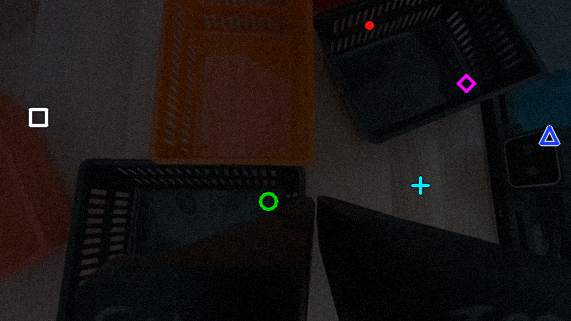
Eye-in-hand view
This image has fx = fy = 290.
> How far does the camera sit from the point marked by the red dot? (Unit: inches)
10.4 in
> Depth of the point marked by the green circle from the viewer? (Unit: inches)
10.0 in
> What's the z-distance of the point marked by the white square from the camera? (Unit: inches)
10.5 in
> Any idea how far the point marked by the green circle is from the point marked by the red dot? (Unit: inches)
7.3 in
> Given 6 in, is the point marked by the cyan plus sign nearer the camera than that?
No
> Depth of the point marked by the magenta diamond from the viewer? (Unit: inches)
10.8 in
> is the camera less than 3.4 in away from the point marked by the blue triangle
No
